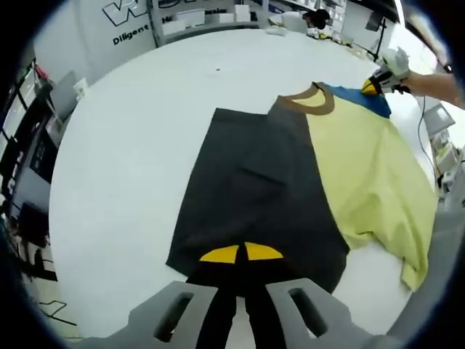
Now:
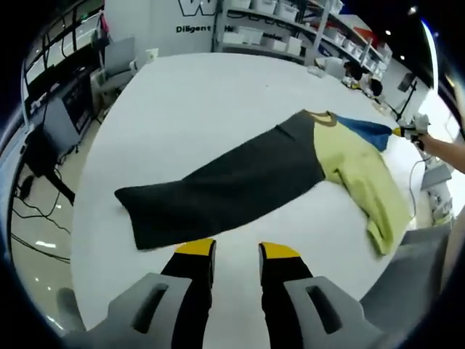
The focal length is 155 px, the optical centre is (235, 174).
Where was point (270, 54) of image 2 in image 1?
[219, 28]
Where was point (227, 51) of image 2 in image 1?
[170, 41]
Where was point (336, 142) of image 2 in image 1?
[346, 137]
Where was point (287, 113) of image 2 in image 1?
[259, 109]
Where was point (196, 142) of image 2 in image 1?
[131, 245]
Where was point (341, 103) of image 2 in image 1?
[321, 62]
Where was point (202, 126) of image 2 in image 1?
[129, 208]
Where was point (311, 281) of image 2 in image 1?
on the gripper
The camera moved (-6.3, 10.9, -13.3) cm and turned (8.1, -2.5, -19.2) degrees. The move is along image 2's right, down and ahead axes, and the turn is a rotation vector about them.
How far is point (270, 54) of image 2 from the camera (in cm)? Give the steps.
Same point in image 1: (219, 28)
Lens distortion: too large to triangulate
Depth by eye ≈ 200.9 cm
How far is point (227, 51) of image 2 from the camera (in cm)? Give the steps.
Same point in image 1: (170, 41)
Lens distortion: too large to triangulate
Depth by eye ≈ 183.5 cm
